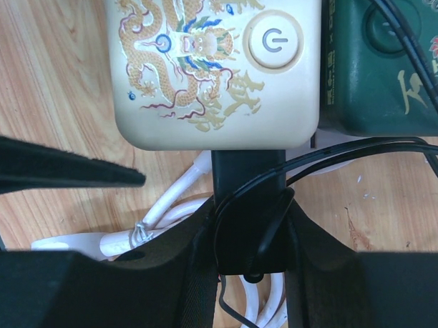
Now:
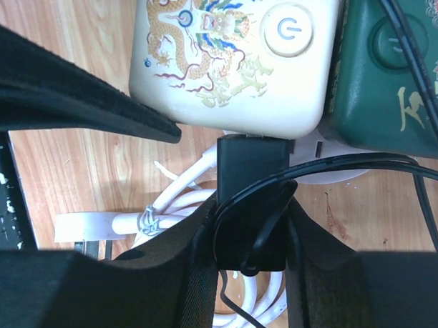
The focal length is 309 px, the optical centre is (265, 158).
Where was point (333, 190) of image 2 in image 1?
[353, 204]
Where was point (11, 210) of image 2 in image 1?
out of view
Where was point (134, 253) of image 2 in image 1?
on the gripper
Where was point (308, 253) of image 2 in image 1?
on the gripper
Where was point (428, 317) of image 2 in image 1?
on the gripper
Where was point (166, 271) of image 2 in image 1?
on the gripper
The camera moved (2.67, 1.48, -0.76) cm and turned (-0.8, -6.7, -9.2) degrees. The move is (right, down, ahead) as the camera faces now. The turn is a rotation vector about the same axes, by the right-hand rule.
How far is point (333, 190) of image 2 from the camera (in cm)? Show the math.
Same point in image 1: (353, 204)
Lens distortion: small
With the camera's turn undone = (353, 204) rotated by (0.8, 6.7, 9.2) degrees = (385, 218)
Shift in x = 385 − 333 = 52 px
Pixels from centre = 385 − 265 = 120 px
Depth = (focal length × move right − pixels from centre × move ahead) ÷ shift = (309 × 2.67 − 120 × (-0.76)) ÷ 52 = (825.03 − (-91.2)) ÷ 52 = 916.23 ÷ 52 = 17.6 cm
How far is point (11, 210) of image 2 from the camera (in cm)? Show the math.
Same point in image 1: out of view, so can't triangulate
Estimated depth ≈ 20.9 cm
